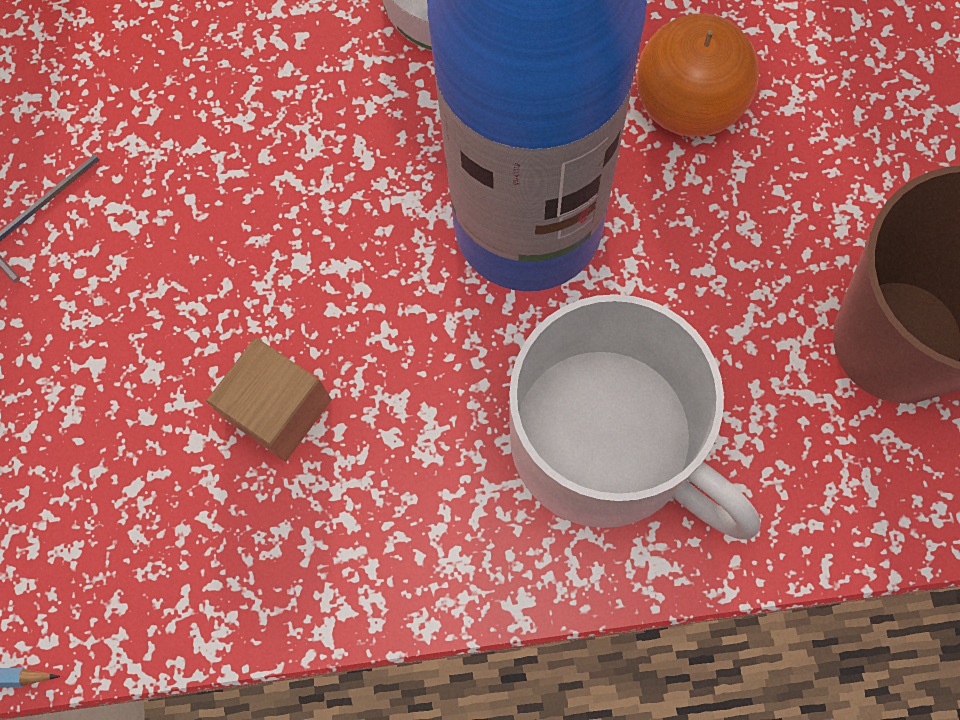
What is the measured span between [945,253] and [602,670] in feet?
2.607

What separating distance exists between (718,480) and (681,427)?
2.92 inches

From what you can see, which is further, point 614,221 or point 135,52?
point 135,52

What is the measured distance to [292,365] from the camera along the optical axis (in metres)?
0.496

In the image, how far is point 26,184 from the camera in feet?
1.862

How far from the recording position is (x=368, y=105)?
1.887ft

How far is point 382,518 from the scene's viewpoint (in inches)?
20.14

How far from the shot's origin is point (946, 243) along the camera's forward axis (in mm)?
497

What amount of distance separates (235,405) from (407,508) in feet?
0.307

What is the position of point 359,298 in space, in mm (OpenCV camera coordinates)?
(-60, -31, 544)

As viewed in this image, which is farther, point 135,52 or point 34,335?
point 135,52

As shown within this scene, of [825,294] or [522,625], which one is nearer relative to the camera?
[522,625]

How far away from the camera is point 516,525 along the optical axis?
20.03 inches

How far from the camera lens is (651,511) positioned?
0.491 metres

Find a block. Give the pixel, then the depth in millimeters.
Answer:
(270, 398), 491 millimeters

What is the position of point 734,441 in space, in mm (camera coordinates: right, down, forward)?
(121, 39, 517)

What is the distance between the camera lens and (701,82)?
51.6 cm

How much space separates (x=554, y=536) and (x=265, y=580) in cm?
13.6
